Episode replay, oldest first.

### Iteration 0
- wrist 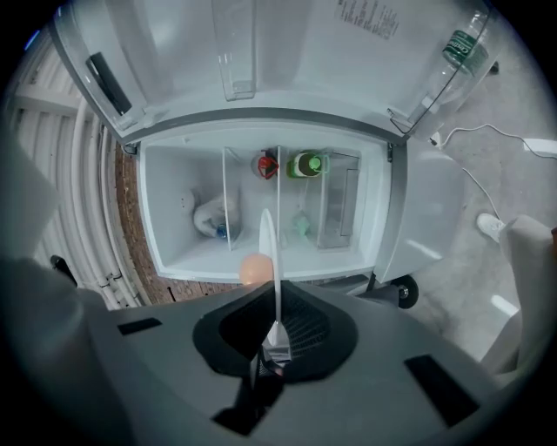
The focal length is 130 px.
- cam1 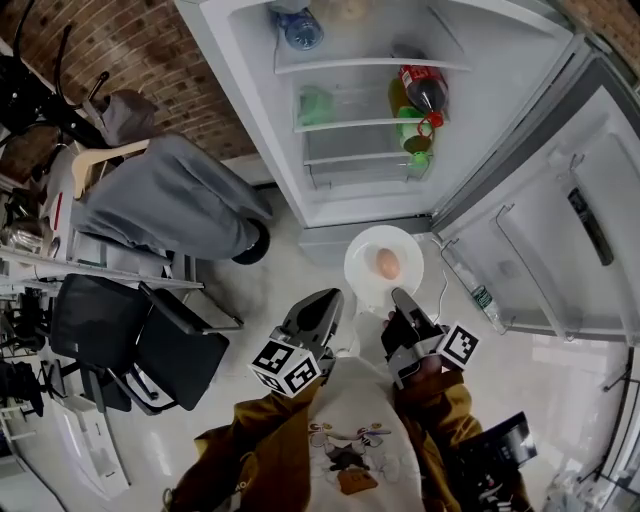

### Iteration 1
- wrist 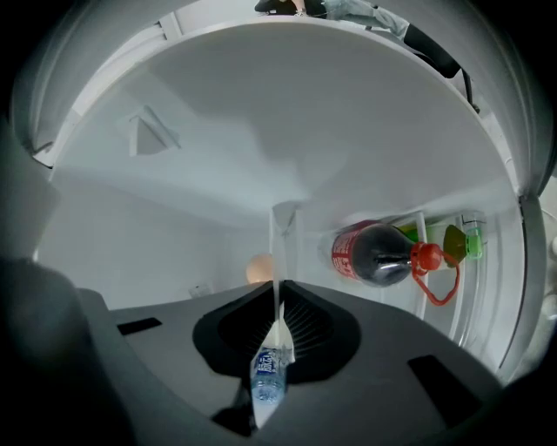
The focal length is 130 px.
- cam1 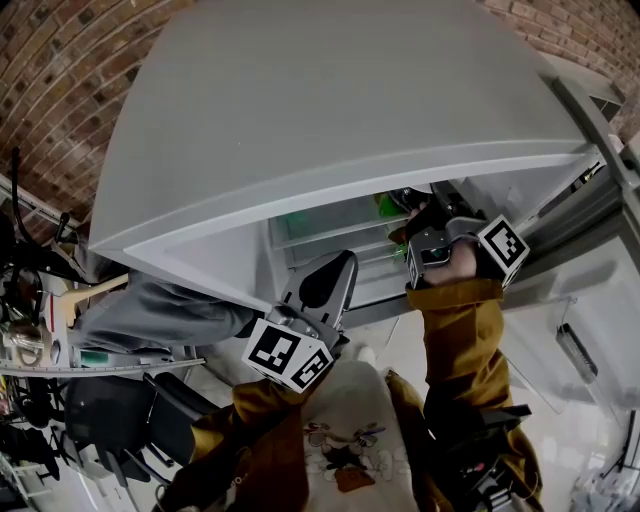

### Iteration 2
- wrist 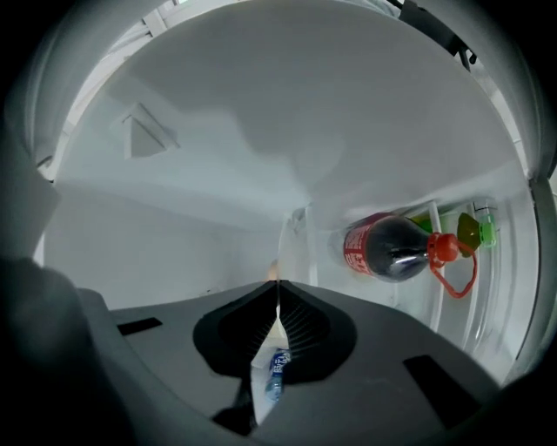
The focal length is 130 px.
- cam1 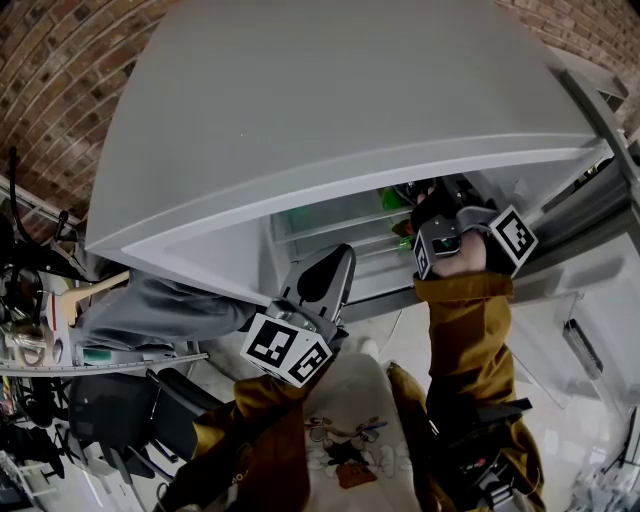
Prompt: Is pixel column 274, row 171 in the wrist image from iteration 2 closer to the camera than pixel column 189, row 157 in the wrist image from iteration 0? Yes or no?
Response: yes

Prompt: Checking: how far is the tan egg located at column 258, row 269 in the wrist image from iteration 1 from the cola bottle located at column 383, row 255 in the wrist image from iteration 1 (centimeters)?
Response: about 15.9cm

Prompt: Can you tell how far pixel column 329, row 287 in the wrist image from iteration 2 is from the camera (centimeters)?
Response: about 36.2cm

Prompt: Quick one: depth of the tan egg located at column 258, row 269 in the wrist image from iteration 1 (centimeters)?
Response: about 13.3cm

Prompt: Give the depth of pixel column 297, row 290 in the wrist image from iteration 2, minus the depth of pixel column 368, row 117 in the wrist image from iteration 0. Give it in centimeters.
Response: -11.6cm

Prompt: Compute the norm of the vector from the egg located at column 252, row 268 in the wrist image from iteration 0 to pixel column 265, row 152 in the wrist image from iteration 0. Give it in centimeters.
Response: about 42.9cm

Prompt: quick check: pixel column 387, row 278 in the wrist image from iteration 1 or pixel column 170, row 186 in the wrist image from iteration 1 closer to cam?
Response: pixel column 170, row 186 in the wrist image from iteration 1

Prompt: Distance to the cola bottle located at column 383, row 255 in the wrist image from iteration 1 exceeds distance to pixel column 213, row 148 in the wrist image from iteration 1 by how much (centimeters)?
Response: about 8.3cm

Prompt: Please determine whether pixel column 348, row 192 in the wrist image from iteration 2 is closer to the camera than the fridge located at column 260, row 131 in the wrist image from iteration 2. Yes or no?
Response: no

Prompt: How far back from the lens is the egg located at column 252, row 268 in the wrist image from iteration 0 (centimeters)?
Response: about 13.4cm

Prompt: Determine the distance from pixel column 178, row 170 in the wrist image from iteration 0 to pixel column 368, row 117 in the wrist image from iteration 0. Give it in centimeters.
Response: about 63.3cm

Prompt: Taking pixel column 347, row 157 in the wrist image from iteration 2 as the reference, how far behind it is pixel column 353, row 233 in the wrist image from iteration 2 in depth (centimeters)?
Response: about 16.2cm

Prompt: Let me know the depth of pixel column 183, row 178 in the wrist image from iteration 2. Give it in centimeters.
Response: about 7.8cm

